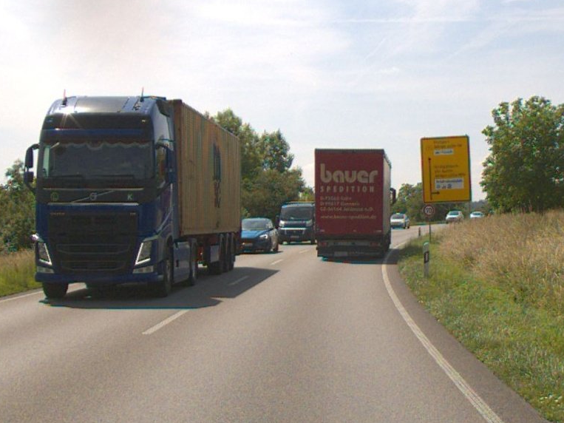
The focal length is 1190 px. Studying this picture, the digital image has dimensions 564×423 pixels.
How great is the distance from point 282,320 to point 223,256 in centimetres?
1572

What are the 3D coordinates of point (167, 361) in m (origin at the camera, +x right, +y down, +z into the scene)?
(-1.24, 1.55, 13.01)

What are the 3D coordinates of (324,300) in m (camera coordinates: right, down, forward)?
(0.82, 1.64, 22.92)

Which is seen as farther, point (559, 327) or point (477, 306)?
point (477, 306)

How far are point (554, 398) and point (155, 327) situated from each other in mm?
8045

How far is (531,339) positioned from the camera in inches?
547

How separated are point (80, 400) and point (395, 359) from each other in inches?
170

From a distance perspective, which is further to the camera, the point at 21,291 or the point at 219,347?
the point at 21,291

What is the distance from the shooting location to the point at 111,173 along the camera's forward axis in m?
24.0

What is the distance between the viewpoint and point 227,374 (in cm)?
1191

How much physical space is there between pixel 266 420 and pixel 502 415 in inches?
75.0

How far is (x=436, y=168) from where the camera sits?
61.5 meters

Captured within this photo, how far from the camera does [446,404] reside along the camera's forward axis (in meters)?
10.00

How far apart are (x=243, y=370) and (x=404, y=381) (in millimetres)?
1841

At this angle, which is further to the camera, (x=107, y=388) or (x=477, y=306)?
(x=477, y=306)

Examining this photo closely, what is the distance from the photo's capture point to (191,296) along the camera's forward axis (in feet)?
79.3

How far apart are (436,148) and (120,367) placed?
1977 inches

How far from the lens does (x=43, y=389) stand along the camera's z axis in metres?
10.9

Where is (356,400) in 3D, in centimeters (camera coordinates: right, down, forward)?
(65, 155, 1029)

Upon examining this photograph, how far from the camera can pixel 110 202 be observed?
78.3 feet

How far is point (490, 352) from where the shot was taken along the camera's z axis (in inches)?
538

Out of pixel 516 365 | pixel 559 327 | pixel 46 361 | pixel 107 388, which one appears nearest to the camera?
pixel 107 388

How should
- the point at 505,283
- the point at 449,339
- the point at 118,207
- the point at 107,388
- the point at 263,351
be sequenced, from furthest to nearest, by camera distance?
1. the point at 505,283
2. the point at 118,207
3. the point at 449,339
4. the point at 263,351
5. the point at 107,388
